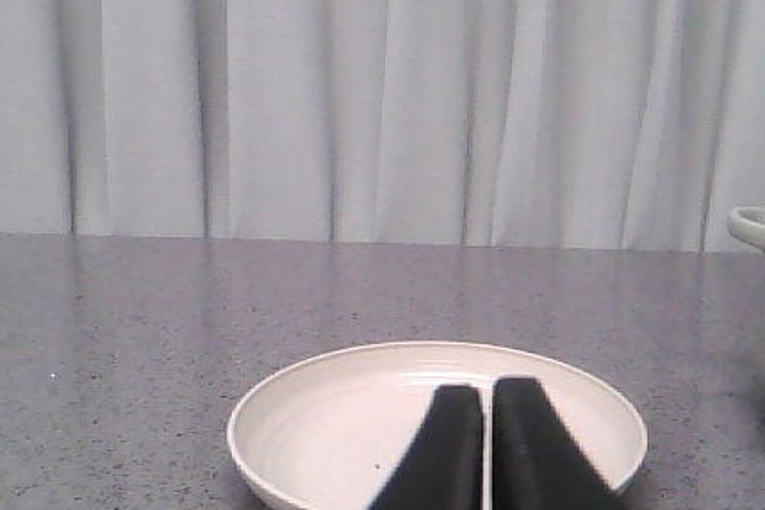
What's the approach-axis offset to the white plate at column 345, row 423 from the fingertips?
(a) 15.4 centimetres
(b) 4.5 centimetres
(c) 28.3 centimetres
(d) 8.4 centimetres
c

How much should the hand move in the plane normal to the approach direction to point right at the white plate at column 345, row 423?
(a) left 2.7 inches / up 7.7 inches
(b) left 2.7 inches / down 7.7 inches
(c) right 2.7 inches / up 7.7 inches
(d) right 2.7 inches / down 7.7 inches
b

